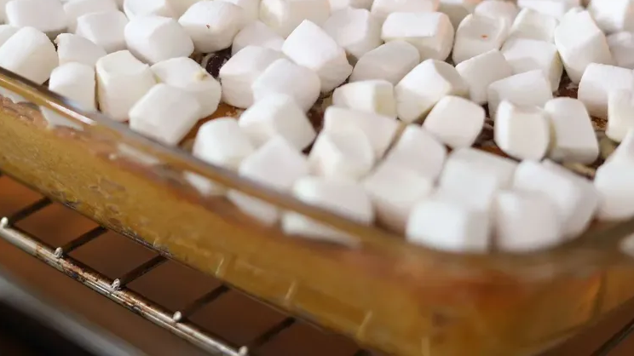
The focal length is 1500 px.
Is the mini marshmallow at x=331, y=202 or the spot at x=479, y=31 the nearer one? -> The mini marshmallow at x=331, y=202 is nearer.
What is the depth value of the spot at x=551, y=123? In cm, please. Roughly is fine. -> About 26 cm from the camera.
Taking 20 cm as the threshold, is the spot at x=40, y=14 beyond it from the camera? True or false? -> true
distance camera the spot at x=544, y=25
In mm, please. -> Around 292 mm.
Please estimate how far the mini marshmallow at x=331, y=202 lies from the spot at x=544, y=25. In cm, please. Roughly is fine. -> About 8 cm, straight-line.
